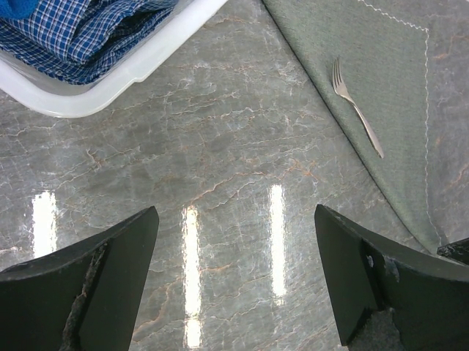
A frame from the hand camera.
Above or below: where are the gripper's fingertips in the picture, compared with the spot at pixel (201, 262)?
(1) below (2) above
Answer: 2
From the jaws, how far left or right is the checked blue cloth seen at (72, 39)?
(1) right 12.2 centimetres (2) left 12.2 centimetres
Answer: 2
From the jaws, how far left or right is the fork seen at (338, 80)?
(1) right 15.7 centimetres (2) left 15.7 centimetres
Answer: 1
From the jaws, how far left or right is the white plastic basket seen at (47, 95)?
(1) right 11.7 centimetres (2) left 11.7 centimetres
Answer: 2
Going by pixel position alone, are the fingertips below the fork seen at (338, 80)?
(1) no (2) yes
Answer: 2
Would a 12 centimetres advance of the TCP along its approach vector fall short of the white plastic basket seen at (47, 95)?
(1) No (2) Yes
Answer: 1
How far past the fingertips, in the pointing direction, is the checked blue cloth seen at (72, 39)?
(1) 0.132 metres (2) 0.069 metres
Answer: 1
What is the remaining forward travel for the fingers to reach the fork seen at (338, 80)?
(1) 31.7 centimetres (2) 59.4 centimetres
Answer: 1
